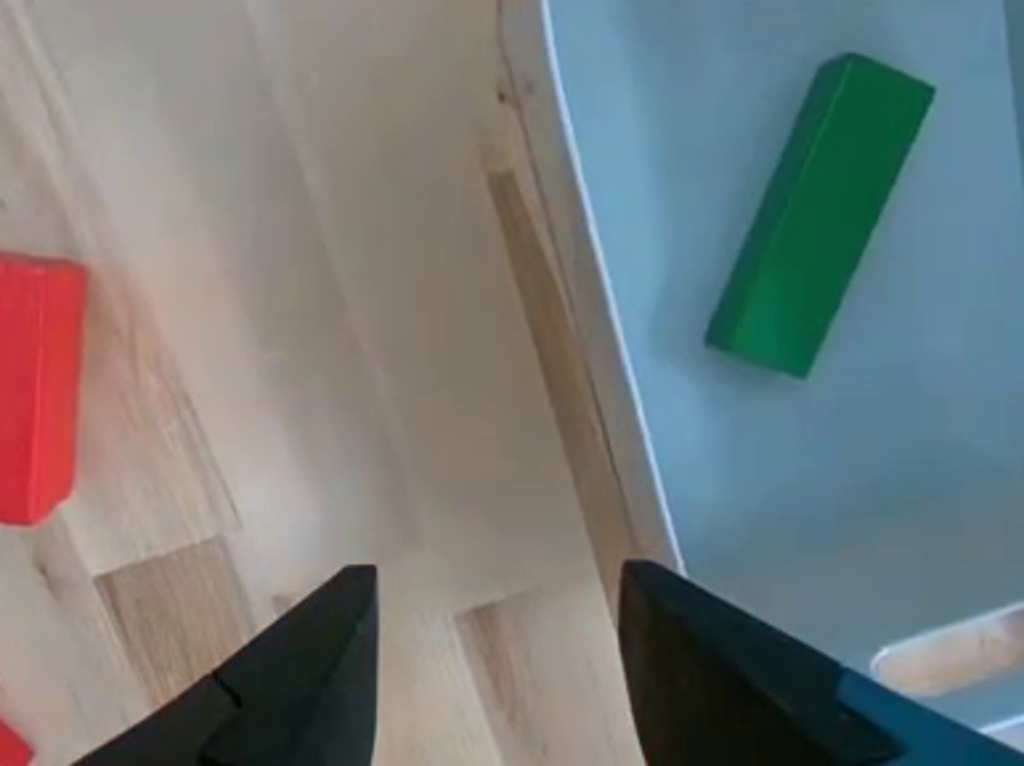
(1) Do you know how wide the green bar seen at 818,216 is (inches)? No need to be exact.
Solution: Width-wise, the green bar seen at 818,216 comes in at 1 in.
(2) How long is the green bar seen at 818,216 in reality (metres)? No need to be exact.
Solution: A ruler laid along the green bar seen at 818,216 would read about 0.08 m.
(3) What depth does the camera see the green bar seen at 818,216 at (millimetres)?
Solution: The green bar seen at 818,216 appears at a camera distance of 212 mm.
